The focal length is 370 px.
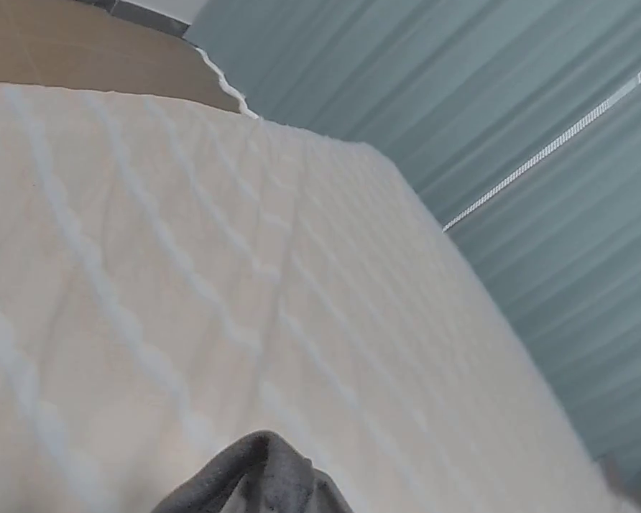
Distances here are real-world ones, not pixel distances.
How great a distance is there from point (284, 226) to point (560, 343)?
1445mm

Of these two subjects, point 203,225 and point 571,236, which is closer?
point 203,225

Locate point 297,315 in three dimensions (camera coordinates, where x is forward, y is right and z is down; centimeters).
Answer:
(35.1, -2.1, 5.6)

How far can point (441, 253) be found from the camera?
3.135 ft

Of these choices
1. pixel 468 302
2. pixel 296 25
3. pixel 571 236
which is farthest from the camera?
pixel 296 25

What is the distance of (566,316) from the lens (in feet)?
4.42

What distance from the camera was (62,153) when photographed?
245 millimetres

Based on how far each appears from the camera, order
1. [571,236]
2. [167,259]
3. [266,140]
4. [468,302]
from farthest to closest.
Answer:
[571,236] > [468,302] > [266,140] > [167,259]

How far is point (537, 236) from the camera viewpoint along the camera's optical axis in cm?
134.3

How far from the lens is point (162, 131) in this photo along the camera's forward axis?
35.8 centimetres

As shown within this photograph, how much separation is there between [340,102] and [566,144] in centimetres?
95.1

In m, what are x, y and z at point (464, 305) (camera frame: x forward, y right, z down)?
(0.835, 0.334, 0.111)

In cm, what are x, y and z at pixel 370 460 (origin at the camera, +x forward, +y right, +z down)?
(29.7, 4.6, 17.6)

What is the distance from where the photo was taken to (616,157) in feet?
3.81

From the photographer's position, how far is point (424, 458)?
1.174 ft

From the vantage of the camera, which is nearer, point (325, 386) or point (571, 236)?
point (325, 386)

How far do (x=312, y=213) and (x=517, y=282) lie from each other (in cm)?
120.3

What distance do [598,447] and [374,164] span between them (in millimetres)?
1629

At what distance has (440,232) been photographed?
3.679ft

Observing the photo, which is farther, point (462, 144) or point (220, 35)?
point (220, 35)

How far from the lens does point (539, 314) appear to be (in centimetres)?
139.1

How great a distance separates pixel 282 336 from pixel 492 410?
467 mm

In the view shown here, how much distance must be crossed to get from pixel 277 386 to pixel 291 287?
0.384 feet
